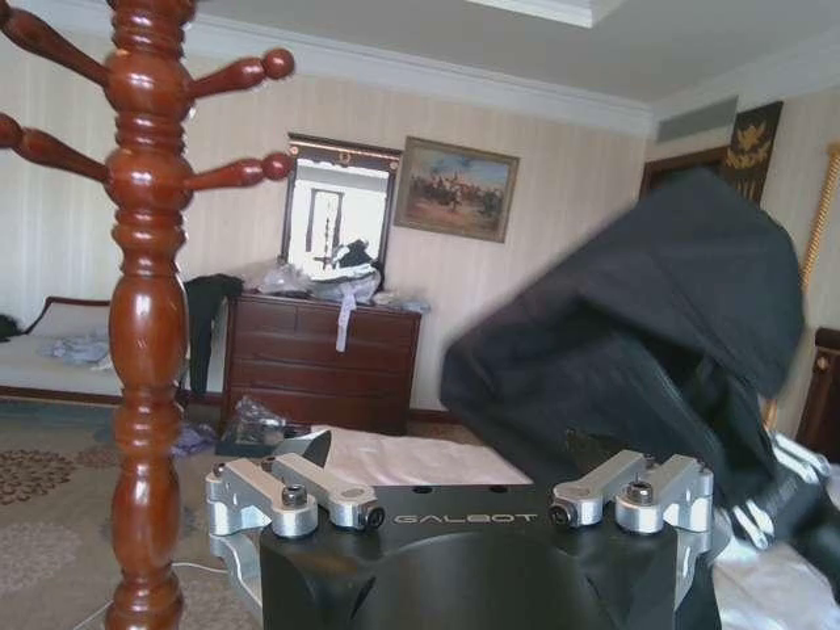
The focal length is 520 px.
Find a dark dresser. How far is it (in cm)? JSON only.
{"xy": [284, 361], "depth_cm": 314.6}
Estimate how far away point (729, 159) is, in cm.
291.2
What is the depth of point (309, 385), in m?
3.19
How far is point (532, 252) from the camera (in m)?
3.78
